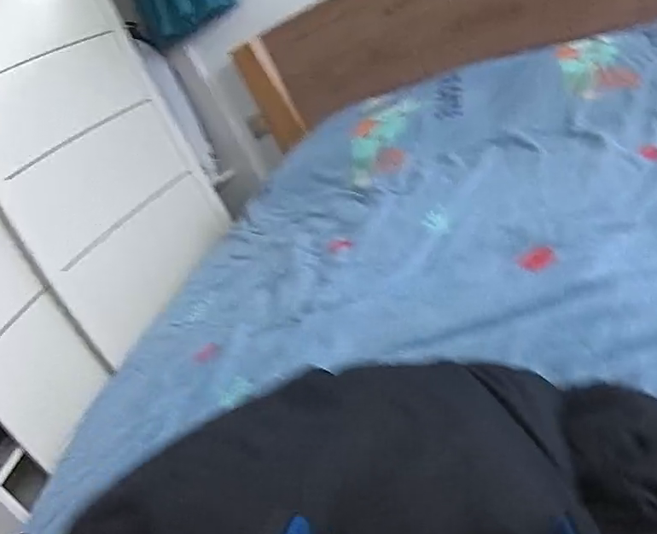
The actual distance between the surface at (x=375, y=332) and the surface at (x=122, y=248) is close to 109.3 cm.
The depth at the surface at (x=122, y=248) is 146.2 cm.
The surface at (x=313, y=258) is more remote from the camera than the surface at (x=375, y=332) by 33.2 cm.
The depth of the surface at (x=390, y=6) is 146.1 cm.
From the viewpoint of this photo, the surface at (x=275, y=252) is 108.0 cm away.
In camera coordinates, the surface at (x=590, y=491) has a depth of 22.3 cm.
The estimated depth of the surface at (x=171, y=397) from the camera is 75.5 cm.
